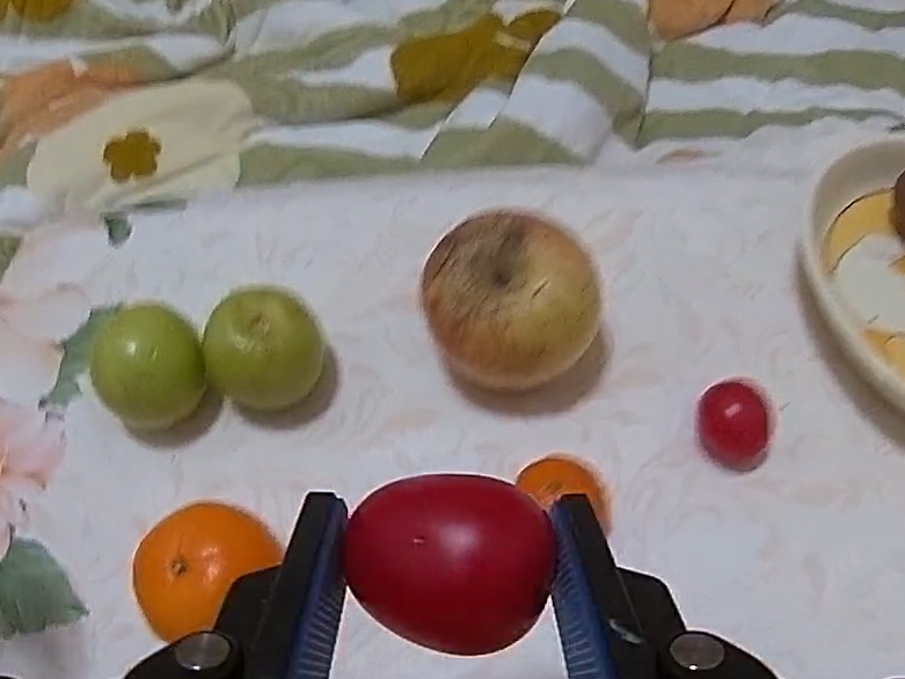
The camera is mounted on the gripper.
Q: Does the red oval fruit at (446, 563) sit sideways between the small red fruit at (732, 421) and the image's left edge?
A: yes
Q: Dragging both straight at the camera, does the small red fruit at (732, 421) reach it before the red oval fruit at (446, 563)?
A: no
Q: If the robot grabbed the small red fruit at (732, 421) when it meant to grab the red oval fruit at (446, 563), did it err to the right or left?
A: right
